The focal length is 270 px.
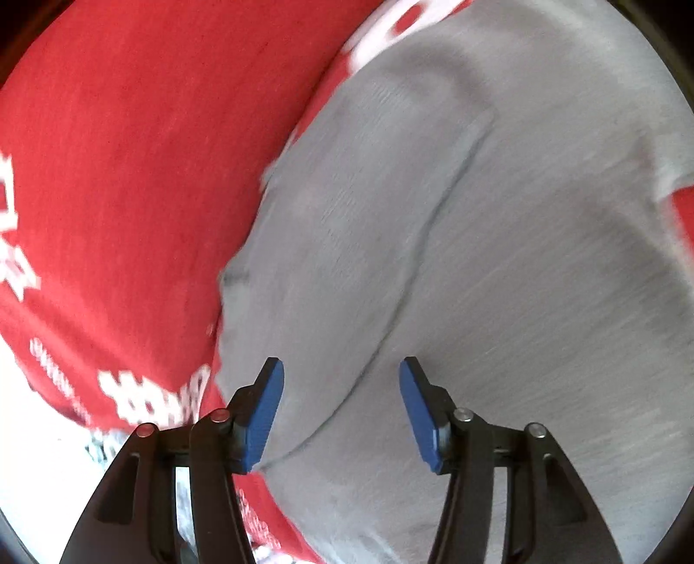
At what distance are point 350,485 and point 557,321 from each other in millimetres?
187

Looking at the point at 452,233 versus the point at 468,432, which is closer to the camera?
the point at 468,432

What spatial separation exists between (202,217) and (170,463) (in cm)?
25.7

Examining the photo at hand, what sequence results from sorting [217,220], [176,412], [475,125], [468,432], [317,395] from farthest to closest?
[176,412] > [217,220] > [317,395] > [475,125] > [468,432]

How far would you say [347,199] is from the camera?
145 mm

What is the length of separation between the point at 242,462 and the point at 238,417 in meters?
0.016

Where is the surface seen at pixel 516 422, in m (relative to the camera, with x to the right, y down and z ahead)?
(0.077, 0.056, 0.089)

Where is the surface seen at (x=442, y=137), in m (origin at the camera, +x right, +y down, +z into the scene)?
(0.047, -0.072, 0.101)

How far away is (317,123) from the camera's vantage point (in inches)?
7.16

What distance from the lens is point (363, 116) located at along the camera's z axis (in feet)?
0.430

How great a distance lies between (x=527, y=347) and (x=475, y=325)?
0.025 m

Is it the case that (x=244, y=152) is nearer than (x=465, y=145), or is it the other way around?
(x=465, y=145)

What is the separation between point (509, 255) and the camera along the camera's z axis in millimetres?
87

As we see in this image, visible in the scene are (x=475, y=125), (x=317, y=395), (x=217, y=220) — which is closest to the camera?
(x=475, y=125)

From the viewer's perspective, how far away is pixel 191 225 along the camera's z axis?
0.254 m

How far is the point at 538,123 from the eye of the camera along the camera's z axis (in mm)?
69

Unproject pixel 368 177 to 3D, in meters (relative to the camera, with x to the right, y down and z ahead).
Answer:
(0.015, -0.062, 0.132)

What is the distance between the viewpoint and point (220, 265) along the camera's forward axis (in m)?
0.321

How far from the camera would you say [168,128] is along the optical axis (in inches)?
6.22

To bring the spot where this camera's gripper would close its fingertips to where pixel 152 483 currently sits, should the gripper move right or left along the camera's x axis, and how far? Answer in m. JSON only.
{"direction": "left", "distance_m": 0.052}

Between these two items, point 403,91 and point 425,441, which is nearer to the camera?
point 425,441

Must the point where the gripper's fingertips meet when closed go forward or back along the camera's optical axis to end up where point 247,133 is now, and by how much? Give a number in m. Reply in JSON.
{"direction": "forward", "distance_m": 0.082}

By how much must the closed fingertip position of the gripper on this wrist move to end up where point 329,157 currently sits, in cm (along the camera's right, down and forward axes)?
(-0.8, -12.2, 2.2)

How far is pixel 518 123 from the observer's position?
0.075 meters

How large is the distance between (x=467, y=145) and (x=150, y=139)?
9.23 inches

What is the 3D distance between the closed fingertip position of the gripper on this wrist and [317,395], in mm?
67

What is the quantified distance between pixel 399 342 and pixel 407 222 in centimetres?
5.9
